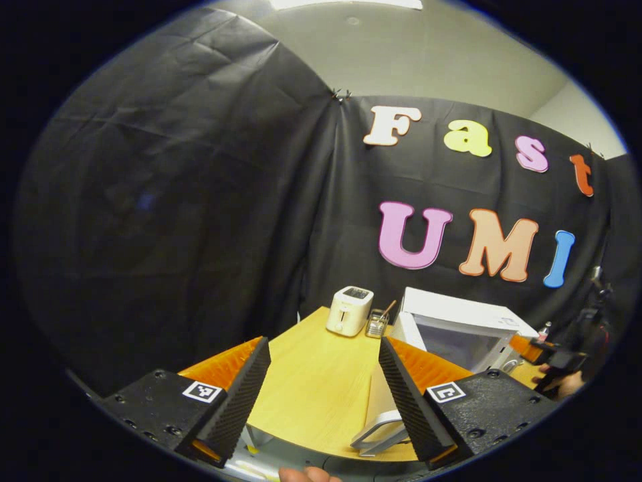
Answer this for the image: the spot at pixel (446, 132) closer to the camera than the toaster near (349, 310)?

nope

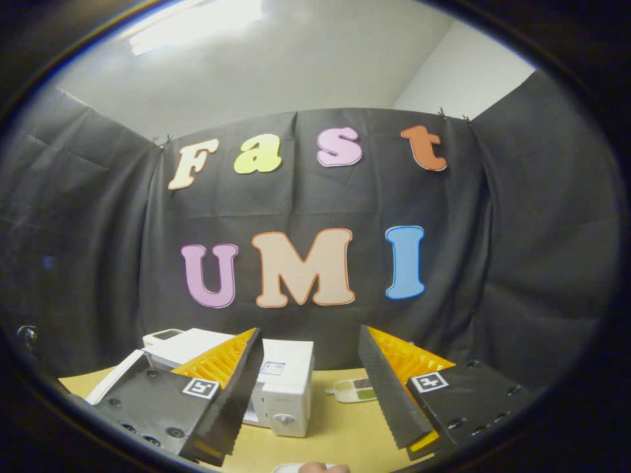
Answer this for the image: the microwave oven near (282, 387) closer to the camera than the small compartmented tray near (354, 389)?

yep

